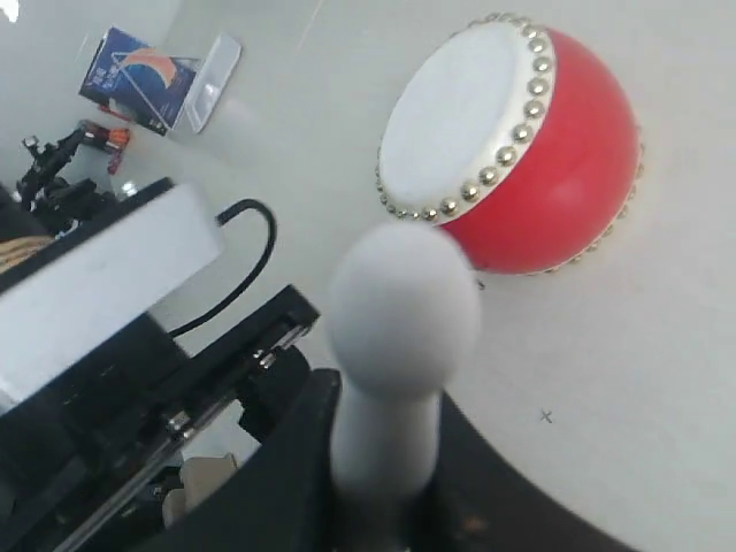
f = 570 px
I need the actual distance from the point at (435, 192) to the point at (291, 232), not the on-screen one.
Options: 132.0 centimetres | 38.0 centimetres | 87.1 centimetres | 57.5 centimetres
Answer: 38.0 centimetres
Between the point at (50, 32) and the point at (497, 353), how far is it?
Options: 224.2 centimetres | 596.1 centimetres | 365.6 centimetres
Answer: 224.2 centimetres
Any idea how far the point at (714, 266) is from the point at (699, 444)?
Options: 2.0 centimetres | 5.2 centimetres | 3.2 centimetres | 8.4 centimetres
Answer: 8.4 centimetres
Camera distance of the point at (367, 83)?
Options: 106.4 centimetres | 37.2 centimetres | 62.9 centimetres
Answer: 62.9 centimetres
